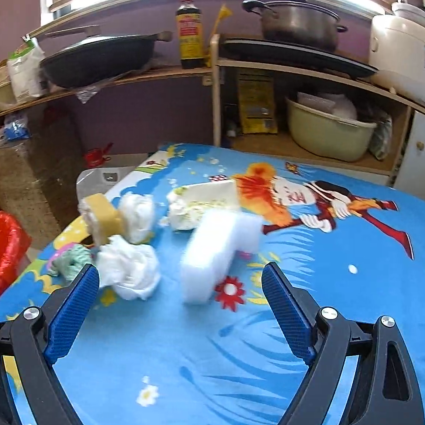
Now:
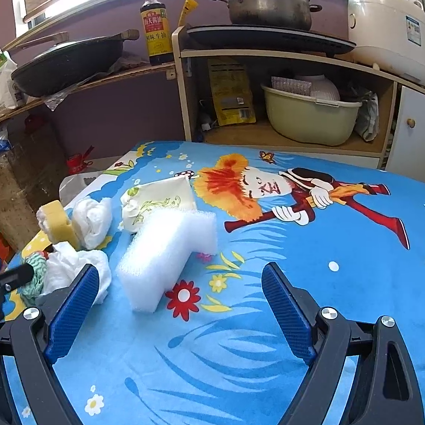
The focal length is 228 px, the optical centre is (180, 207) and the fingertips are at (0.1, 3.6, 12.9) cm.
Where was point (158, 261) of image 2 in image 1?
[219, 257]
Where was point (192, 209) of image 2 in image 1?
[236, 211]
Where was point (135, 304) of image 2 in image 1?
[190, 297]
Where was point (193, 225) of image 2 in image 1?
[243, 226]
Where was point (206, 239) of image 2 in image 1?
[252, 239]
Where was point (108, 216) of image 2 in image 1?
[152, 212]
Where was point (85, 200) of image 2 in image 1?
[131, 195]
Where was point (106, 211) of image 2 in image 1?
[152, 208]
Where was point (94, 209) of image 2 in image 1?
[142, 204]
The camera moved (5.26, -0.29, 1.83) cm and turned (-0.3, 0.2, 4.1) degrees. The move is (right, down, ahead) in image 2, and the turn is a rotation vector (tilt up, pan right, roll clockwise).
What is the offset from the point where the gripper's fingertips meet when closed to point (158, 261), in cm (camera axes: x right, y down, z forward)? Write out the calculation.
In image 1: (219, 257)
Lens distortion: small
Corrected for the turn = (219, 257) rotated by (0.3, -0.2, -4.1) degrees = (222, 253)
Parallax in x = 222 - 158 = 64 px
Pixels from centre = 222 - 180 = 42 px
Depth = (focal length * move right - pixels from centre * move ahead) / parallax = (228 * 5.26 - 42 * 1.83) / 64 = (1199.28 - 76.86) / 64 = 1122.42 / 64 = 17.5 cm
Right of the camera: about -1.8 cm
Down from the camera: about 4.3 cm
From the fingertips = (right, down, depth) - fingertips = (-1.8, 4.3, 17.5) - (0.1, 3.6, 12.9) = (-1.9, 0.7, 4.6) cm
Between the fingers? no
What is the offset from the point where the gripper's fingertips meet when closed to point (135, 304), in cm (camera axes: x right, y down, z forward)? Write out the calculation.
In image 1: (190, 297)
Lens distortion: noticeable, but triangulation still works here
Corrected for the turn = (190, 297) rotated by (0.3, -0.2, -4.1) degrees = (196, 295)
Parallax in x = 196 - 135 = 61 px
Pixels from centre = 196 - 180 = 16 px
Depth = (focal length * move right - pixels from centre * move ahead) / parallax = (228 * 5.26 - 16 * 1.83) / 61 = (1199.28 - 29.28) / 61 = 1170 / 61 = 19.2 cm
Right of the camera: about -4.1 cm
Down from the camera: about 8.9 cm
From the fingertips = (right, down, depth) - fingertips = (-4.1, 8.9, 19.2) - (0.1, 3.6, 12.9) = (-4.2, 5.3, 6.3) cm
Between the fingers? no
